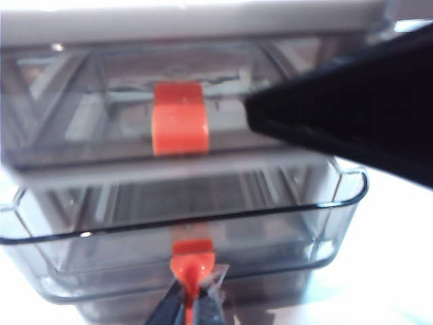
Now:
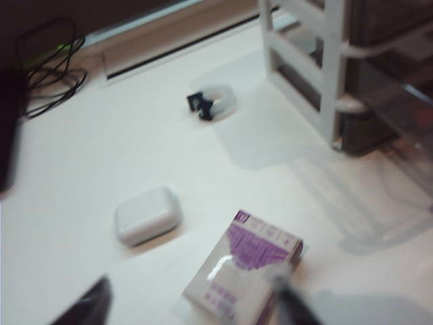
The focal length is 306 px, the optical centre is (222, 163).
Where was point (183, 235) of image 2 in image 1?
out of view
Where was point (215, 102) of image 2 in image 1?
out of view
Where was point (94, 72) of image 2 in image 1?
out of view
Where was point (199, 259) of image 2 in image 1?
out of view
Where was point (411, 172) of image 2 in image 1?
out of view
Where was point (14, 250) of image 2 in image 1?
out of view
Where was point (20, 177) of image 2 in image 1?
out of view
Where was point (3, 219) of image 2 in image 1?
out of view
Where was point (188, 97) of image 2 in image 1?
out of view
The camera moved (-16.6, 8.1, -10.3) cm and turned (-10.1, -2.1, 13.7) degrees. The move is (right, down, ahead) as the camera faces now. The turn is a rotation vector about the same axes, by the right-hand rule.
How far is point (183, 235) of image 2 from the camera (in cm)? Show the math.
Same point in image 1: out of view, so can't triangulate
Estimated depth ≈ 26.9 cm
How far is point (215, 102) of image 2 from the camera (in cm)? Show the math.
Same point in image 1: out of view, so can't triangulate
Estimated depth ≈ 36.6 cm
